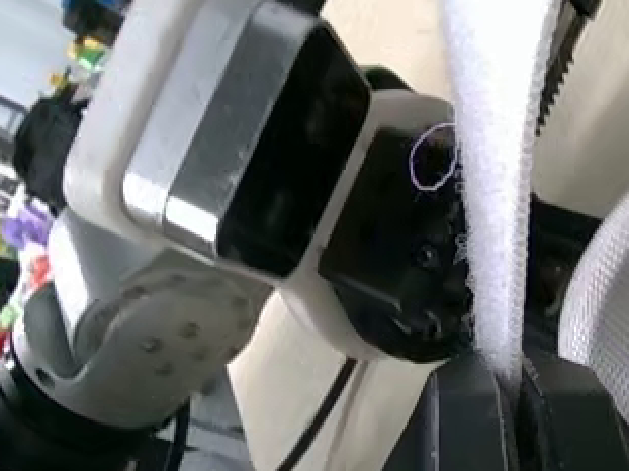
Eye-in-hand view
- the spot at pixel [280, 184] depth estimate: 14.1 centimeters
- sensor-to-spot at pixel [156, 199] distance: 13.1 centimeters
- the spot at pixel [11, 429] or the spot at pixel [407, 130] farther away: the spot at pixel [11, 429]
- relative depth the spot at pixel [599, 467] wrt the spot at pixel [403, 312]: -9.8 centimeters
